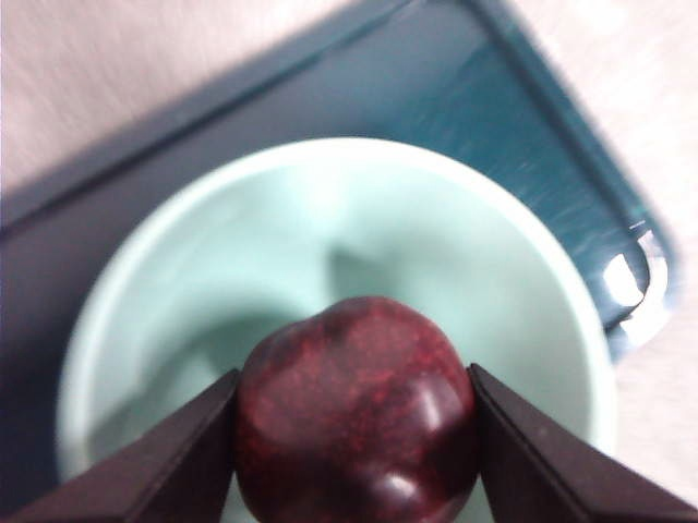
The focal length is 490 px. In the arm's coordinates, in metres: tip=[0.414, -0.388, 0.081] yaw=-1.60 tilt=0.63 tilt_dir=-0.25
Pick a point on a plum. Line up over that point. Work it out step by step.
Plum: at (358, 412)
Spot straight below the gripper: (361, 381)
Gap right in the image ≈ -0.006 m
Gap up in the image ≈ -0.006 m
Image right, in the arm's axes = (cos(yaw), sin(yaw)) = (cos(-1.60), sin(-1.60)) = (-0.029, -1.000)
Image up, in the arm's axes = (-sin(yaw), cos(yaw)) = (1.000, -0.029)
Move = gap right * image right + gap up * image up = -0.006 * (-0.029, -1.000) + (-0.006) * (1.000, -0.029) = (-0.006, 0.006) m
Target = tip + move = (0.414, -0.388) + (-0.006, 0.006) = (0.408, -0.382) m
Distance to move = sqrt((-0.006)^2 + 0.006^2) = 0.008 m
Lined up before the move (within 0.02 m)? 0.008 < 0.02, so yes
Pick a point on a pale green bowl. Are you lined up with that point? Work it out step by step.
Pale green bowl: at (196, 283)
Spot straight below the gripper: (361, 381)
Gap right in the image ≈ -0.044 m
Gap up in the image ≈ 0.028 m
Image right, in the arm's axes = (cos(yaw), sin(yaw)) = (cos(-1.60), sin(-1.60)) = (-0.029, -1.000)
Image up, in the arm's axes = (-sin(yaw), cos(yaw)) = (1.000, -0.029)
Move = gap right * image right + gap up * image up = -0.044 * (-0.029, -1.000) + 0.028 * (1.000, -0.029) = (0.029, 0.043) m
Target = tip + move = (0.414, -0.388) + (0.029, 0.043) = (0.443, -0.345) m
Distance to move = sqrt(0.029^2 + 0.043^2) = 0.052 m
Lined up (within 0.02 m)? 0.052 >= 0.02, so no
